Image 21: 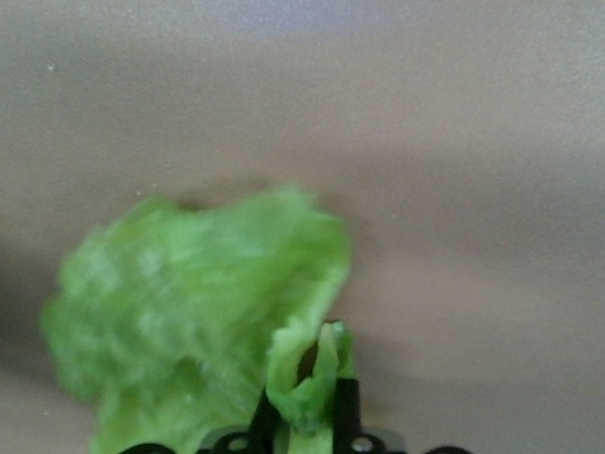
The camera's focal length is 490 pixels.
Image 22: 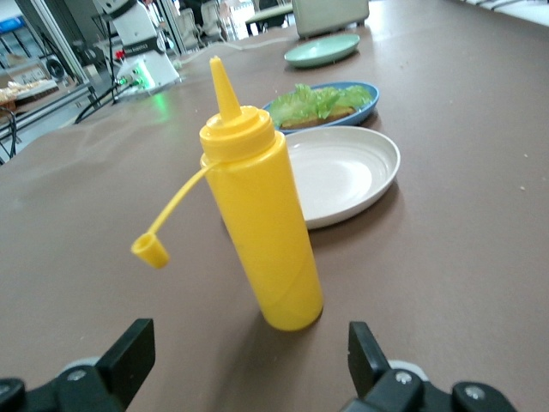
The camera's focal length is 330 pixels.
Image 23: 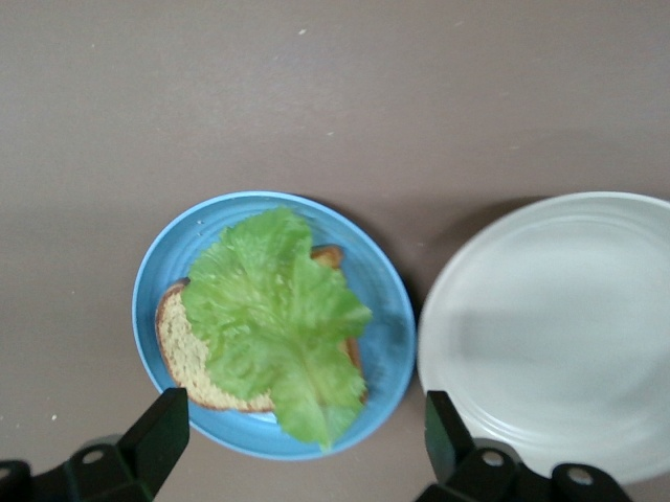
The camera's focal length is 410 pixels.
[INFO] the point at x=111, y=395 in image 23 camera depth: 33.3 centimetres.
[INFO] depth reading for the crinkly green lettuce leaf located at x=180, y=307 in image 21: 14.8 centimetres.
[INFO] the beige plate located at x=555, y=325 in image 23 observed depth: 26.1 centimetres.
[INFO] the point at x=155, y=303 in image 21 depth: 14.9 centimetres.
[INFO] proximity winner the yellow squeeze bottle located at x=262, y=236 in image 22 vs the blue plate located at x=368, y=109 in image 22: The yellow squeeze bottle.
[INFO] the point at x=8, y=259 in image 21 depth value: 16.9 centimetres.
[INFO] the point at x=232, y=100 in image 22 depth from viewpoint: 15.7 centimetres.
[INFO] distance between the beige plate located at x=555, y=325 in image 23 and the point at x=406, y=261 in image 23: 10.4 centimetres.
